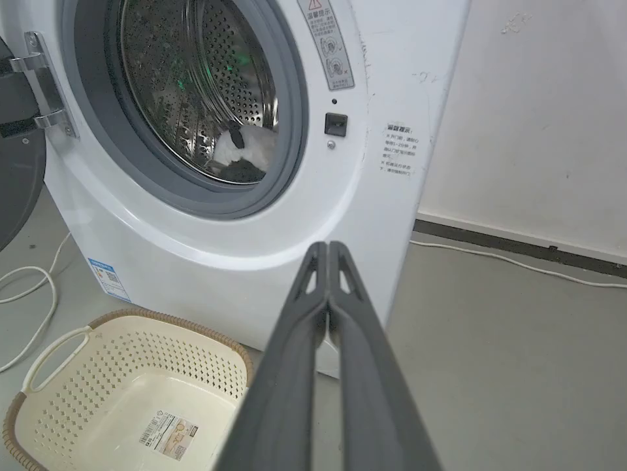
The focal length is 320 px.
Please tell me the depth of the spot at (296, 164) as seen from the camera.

Estimated at 379 millimetres.

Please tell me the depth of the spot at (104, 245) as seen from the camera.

Estimated at 603 millimetres.

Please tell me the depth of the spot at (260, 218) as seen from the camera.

Estimated at 445 millimetres.

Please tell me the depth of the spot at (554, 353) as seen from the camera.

Estimated at 659 millimetres.

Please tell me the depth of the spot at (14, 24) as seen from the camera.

Estimated at 393 millimetres.

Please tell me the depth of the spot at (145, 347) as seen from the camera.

Estimated at 586 millimetres.

